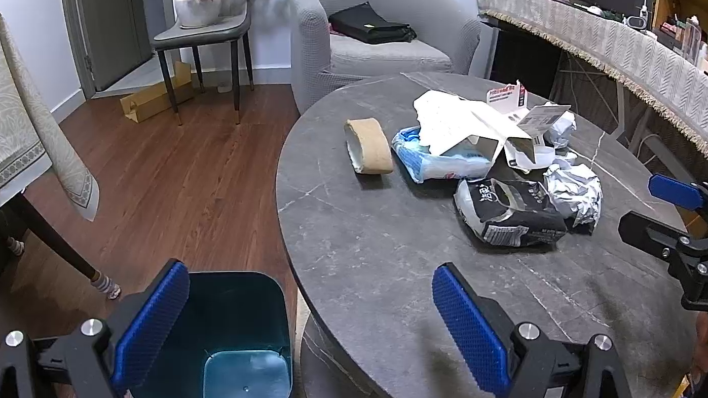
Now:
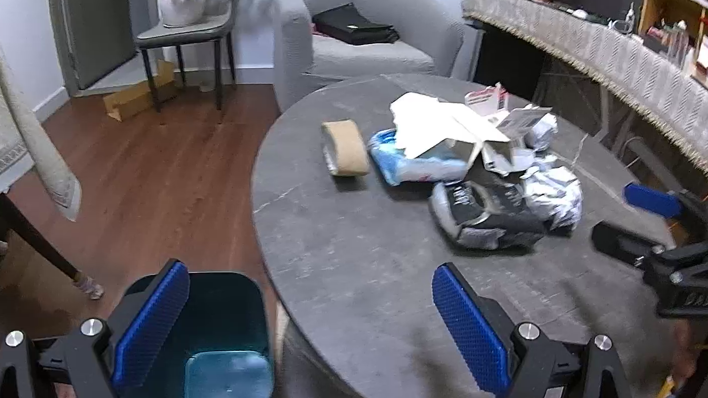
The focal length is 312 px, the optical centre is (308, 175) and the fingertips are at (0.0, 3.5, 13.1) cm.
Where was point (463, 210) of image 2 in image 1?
[488, 207]
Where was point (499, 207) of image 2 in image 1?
[522, 205]
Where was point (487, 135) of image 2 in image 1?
[509, 132]
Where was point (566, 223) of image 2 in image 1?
[588, 220]
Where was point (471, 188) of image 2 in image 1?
[494, 185]
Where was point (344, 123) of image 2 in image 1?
[367, 121]
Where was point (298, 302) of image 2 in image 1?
[325, 301]
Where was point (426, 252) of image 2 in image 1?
[452, 250]
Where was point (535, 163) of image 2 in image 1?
[557, 160]
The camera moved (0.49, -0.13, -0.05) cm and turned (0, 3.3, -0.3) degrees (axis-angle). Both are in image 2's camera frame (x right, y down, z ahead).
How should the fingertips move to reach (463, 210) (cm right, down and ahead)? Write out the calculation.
Same point in image 1: (488, 207)
Lens distortion: too large to triangulate
Depth ≈ 16.7 cm
Right of the camera ≈ 9.2 cm
Down from the camera ≈ 2.0 cm
From the fingertips = (right, down, depth) - fingertips = (9.2, 2.0, 16.7) - (0.0, 3.5, 13.1) = (9.2, -1.5, 3.6) cm
Is that point where the fingertips would close? no
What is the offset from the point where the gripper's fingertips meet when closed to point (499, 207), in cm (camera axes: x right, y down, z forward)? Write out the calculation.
Same point in image 1: (522, 205)
Lens distortion: too large to triangulate
Depth ≈ 17.1 cm
Right of the camera ≈ 12.2 cm
Down from the camera ≈ 2.0 cm
From the fingertips = (right, down, depth) - fingertips = (12.2, 2.0, 17.1) - (0.0, 3.5, 13.1) = (12.2, -1.5, 4.0) cm
Is that point where the fingertips would close? no
